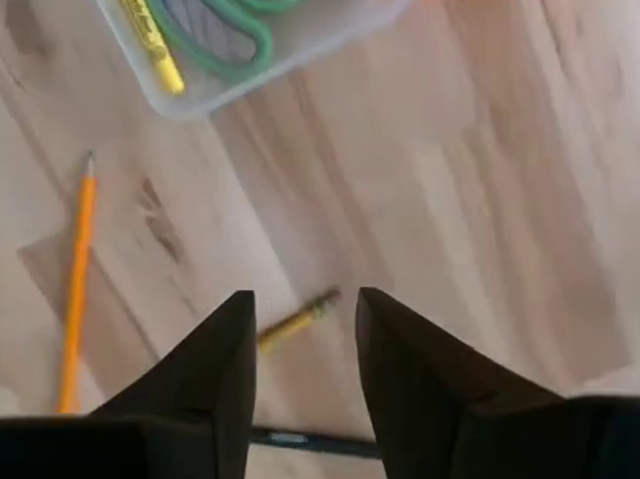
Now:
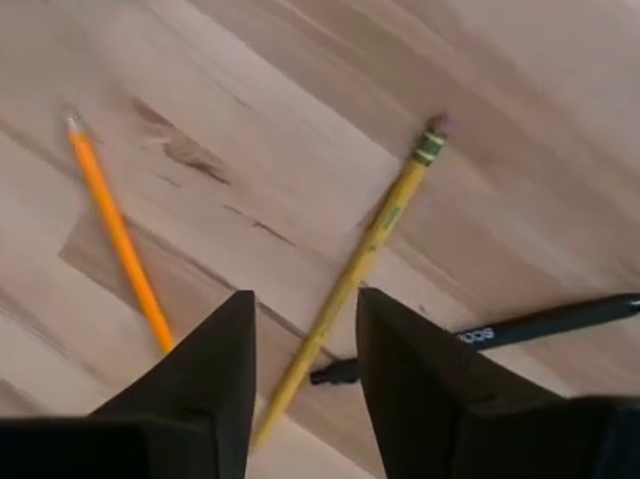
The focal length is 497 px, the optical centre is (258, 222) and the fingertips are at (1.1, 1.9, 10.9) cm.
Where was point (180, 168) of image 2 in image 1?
[151, 238]
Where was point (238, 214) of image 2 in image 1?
[175, 288]
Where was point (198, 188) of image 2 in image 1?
[157, 257]
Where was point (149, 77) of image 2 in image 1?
[162, 168]
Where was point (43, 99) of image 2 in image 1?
[76, 140]
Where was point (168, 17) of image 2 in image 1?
[202, 144]
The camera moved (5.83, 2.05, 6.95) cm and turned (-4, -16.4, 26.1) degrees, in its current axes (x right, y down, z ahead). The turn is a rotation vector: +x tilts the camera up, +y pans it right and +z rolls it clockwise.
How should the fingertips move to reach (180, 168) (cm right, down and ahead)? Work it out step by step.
Match in image 1: (151, 238)
Lens distortion: small
Corrected for the turn = (151, 238) rotated by (4, 16.4, -26.1) degrees = (300, 217)
Shift in x = 300 - 180 = 120 px
Pixels from centre = 300 - 258 = 42 px
Depth = (focal length · move right - pixels from centre · move ahead) / shift = (497 · 5.83 - 42 · 6.95) / 120 = (2897.51 - 291.9) / 120 = 2605.61 / 120 = 21.7 cm
Right of the camera = (x - centre x) · depth / focal length = (180 - 258) · 21.7 / 497 = -3.4 cm
Down from the camera = (y - centre y) · depth / focal length = (168 - 222) · 21.7 / 497 = -2.4 cm
Offset = (right, down, depth) - fingertips = (-3.4, -2.4, 21.7) - (1.1, 1.9, 10.9) = (-4.5, -4.3, 10.8) cm
Between the fingers? no
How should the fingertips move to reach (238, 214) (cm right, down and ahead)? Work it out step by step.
Match in image 1: (175, 288)
Lens distortion: small
Corrected for the turn = (175, 288) rotated by (4, 16.4, -26.1) degrees = (343, 252)
Shift in x = 343 - 238 = 105 px
Pixels from centre = 343 - 258 = 85 px
Depth = (focal length · move right - pixels from centre · move ahead) / shift = (497 · 5.83 - 85 · 6.95) / 105 = (2897.51 - 590.75) / 105 = 2306.76 / 105 = 22.0 cm
Right of the camera = (x - centre x) · depth / focal length = (238 - 258) · 22.0 / 497 = -0.9 cm
Down from the camera = (y - centre y) · depth / focal length = (214 - 222) · 22.0 / 497 = -0.4 cm
Offset = (right, down, depth) - fingertips = (-0.9, -0.4, 22.0) - (1.1, 1.9, 10.9) = (-2.0, -2.3, 11.1) cm
Between the fingers? no
